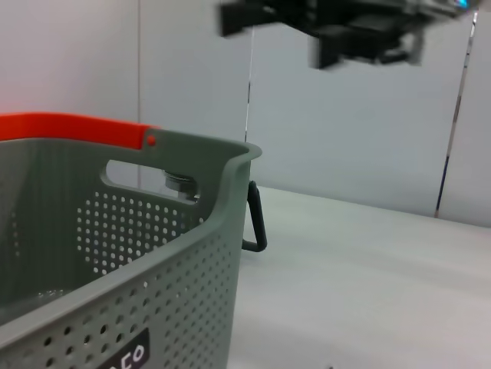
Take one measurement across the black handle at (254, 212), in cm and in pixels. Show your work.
Physical size ≈ 9.3 cm
Endpoints: (254, 182), (254, 251)
Apparent size = 251 - 182 = 69 px
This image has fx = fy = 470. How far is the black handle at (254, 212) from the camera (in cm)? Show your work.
Distance from the camera = focal length * physical size / apparent size = 470 * 9.3 / 69 = 63.3 cm
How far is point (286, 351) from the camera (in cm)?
43.7
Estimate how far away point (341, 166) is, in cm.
92.4
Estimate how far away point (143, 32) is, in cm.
64.3
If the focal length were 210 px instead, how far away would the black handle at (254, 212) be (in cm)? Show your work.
Distance from the camera = focal length * physical size / apparent size = 210 * 9.3 / 69 = 28.3 cm
